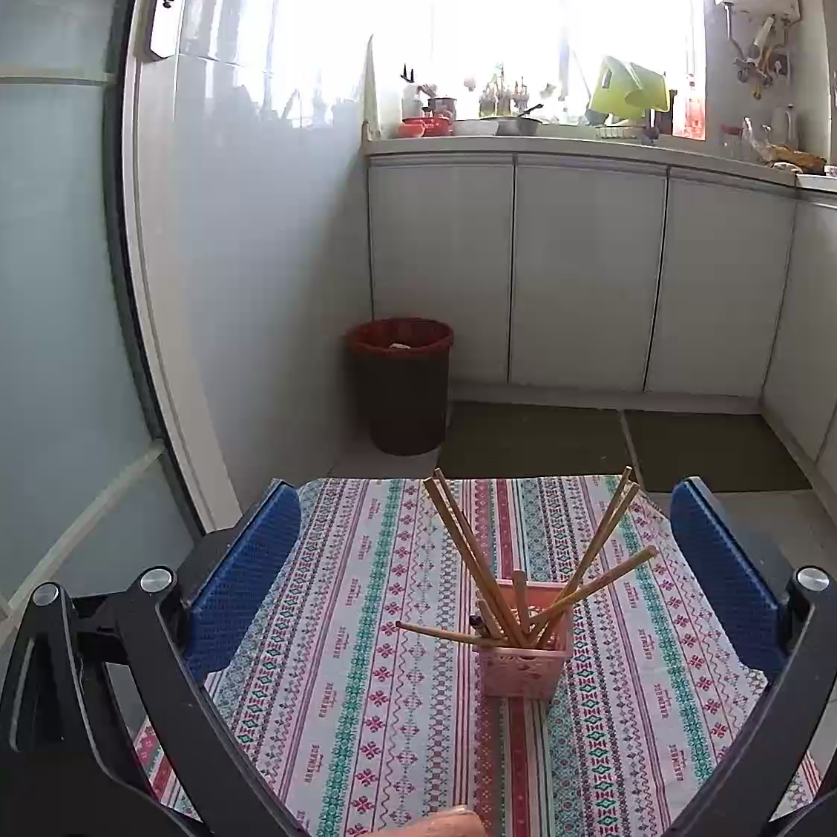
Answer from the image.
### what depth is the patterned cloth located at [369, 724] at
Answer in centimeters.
Around 29.4 centimeters

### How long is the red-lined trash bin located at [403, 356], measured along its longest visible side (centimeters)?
Around 36.4 centimeters

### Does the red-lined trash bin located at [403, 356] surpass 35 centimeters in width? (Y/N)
N

